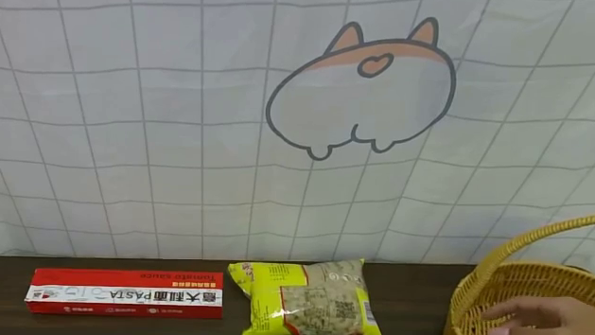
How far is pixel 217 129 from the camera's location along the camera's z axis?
0.568 m

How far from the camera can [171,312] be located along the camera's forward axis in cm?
61.9

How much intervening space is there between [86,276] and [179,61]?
14.34 inches

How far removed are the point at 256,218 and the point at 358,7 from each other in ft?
1.068

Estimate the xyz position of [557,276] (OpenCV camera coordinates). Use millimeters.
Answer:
(336, 164, 694)

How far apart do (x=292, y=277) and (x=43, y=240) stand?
0.394 meters

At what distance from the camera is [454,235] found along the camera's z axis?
2.424 feet

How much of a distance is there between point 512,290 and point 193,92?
528 mm

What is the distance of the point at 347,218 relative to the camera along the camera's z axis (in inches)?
27.74

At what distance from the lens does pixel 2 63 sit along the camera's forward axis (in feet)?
1.568

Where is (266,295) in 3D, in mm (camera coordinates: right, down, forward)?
(-40, 190, 620)

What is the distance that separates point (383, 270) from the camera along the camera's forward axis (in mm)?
838

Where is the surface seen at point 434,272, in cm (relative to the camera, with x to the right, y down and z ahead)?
(21.8, 19.1, 80.9)

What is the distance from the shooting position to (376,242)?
2.474 feet

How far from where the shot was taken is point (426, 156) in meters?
0.654

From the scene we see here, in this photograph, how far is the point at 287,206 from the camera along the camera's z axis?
665 mm
